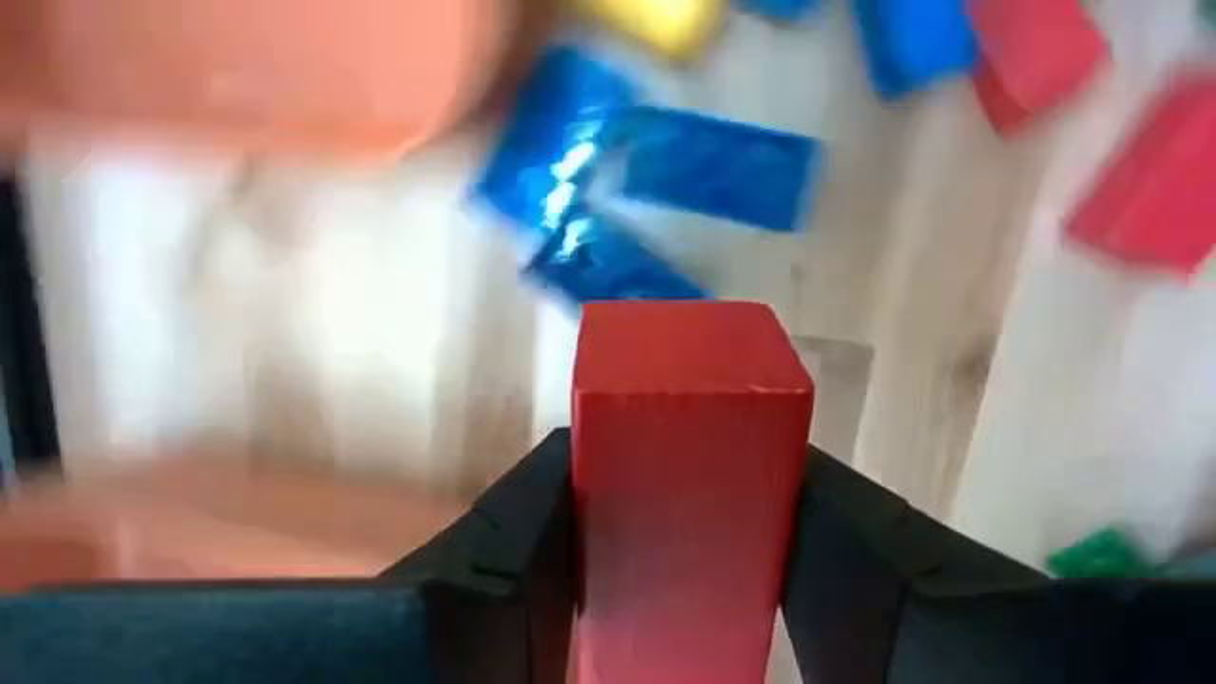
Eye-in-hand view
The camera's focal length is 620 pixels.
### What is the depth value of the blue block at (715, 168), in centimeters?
21.2 centimeters.

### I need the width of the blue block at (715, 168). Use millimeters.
32 millimeters

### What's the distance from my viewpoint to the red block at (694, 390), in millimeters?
Looks like 74 millimeters.

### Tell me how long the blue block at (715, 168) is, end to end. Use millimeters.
Estimated 65 millimeters.

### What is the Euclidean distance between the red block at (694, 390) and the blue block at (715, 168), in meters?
That's roughly 0.156 meters.

